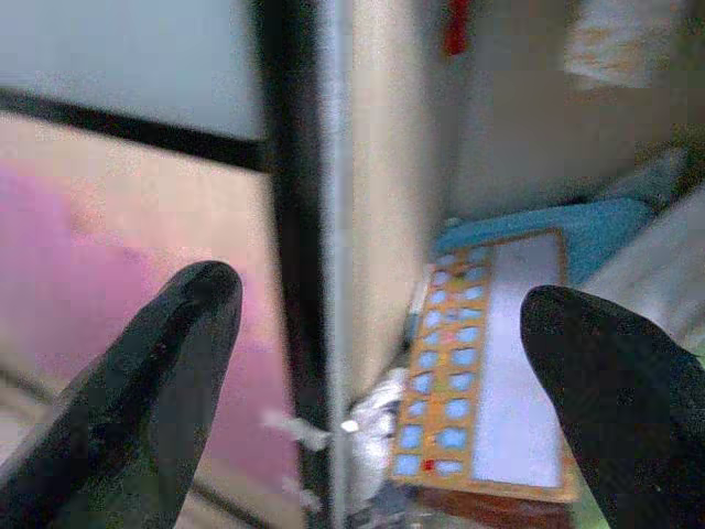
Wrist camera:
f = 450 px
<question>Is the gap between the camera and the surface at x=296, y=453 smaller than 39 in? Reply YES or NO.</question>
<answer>YES.</answer>
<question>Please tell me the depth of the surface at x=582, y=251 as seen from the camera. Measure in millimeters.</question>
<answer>608 mm.</answer>
